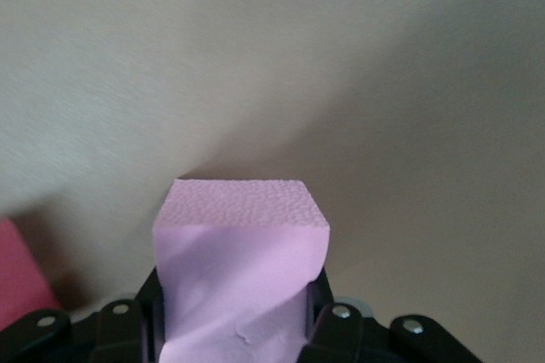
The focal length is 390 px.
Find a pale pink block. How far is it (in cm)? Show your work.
Location: (240, 245)
Edges: (161, 279), (313, 279)
Apparent size = 313 − 161 = 152 px
Real size ≈ 5.3 cm
Distance from the camera = focal length × real size / apparent size = 390 × 5.3 / 152 = 13.6 cm
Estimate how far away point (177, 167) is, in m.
0.18
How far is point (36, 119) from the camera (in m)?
0.18
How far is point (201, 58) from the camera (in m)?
0.17
